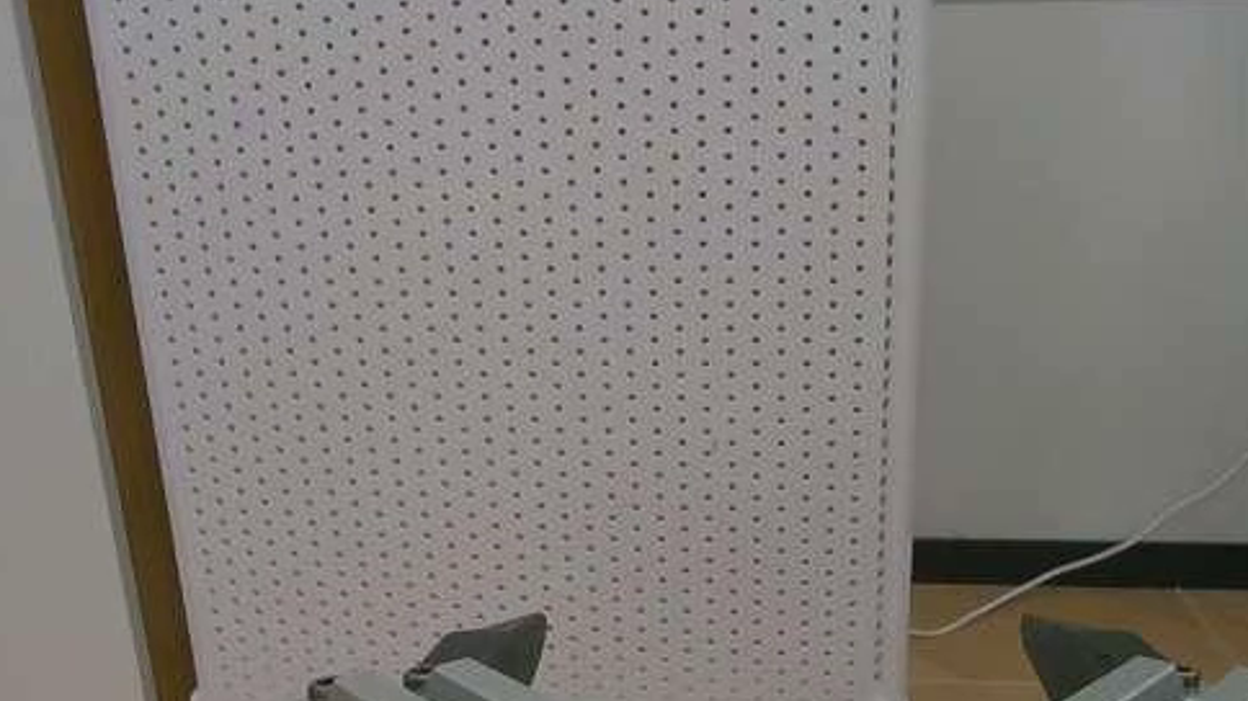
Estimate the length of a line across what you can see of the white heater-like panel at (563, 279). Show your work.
True size ≈ 54.1 cm
Edges: (132, 279), (914, 279)
Size in the image = 914 − 132 = 782 px
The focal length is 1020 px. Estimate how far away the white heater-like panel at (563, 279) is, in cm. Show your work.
Depth = focal length × true size ÷ size in the image = 1020 × 54.1 ÷ 782 = 70.6 cm
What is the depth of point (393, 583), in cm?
75.4
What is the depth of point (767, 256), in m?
0.672
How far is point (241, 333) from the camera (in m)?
0.712
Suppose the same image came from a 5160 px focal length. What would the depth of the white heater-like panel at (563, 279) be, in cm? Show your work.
Depth = focal length × true size ÷ size in the image = 5160 × 54.1 ÷ 782 = 357.0 cm
